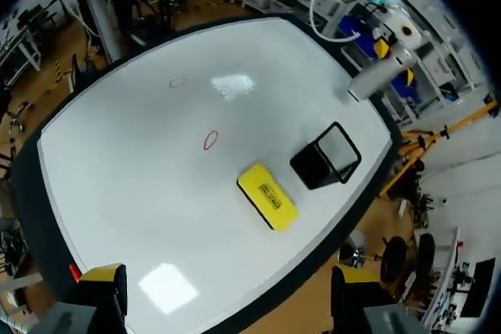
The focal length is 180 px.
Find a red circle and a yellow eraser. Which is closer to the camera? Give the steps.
Red circle: at (213, 133), depth ~ 31.6 cm
Yellow eraser: at (257, 185), depth ~ 28.6 cm
Compare the depths: 28.6 < 31.6
Answer: yellow eraser
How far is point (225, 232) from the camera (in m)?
0.293
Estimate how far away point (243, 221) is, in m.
0.300
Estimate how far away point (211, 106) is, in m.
0.324
